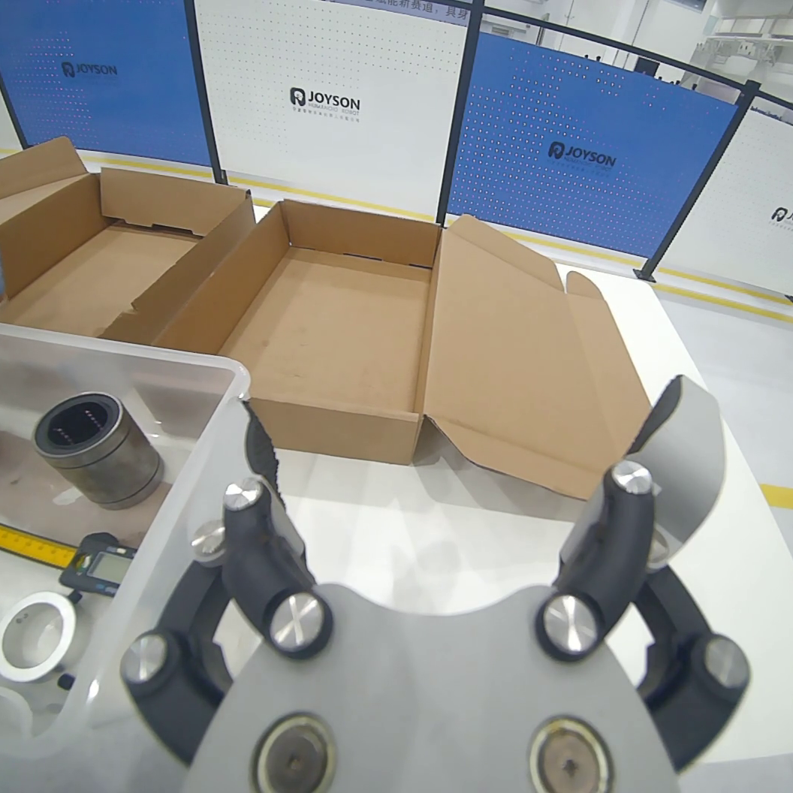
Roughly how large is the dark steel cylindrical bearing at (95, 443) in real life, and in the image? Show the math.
Real span: about 8.4 cm
Opposite edges: (56, 404), (148, 496)
Apparent span = sqrt((148 - 56)^2 + (496 - 404)^2) = 130 px
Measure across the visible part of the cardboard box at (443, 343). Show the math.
Real span: about 52.3 cm
Opposite edges: (145, 293), (637, 376)
Apparent span = sqrt((637 - 145)^2 + (376 - 293)^2) = 499 px
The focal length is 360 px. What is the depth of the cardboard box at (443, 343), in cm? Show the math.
Depth = focal length * real span / apparent span = 360 * 52.3 / 499 = 37.7 cm
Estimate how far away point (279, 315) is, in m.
0.405
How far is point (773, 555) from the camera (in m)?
0.305
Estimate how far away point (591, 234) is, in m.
2.339
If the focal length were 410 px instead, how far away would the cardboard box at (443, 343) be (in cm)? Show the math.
Depth = focal length * real span / apparent span = 410 * 52.3 / 499 = 43.0 cm
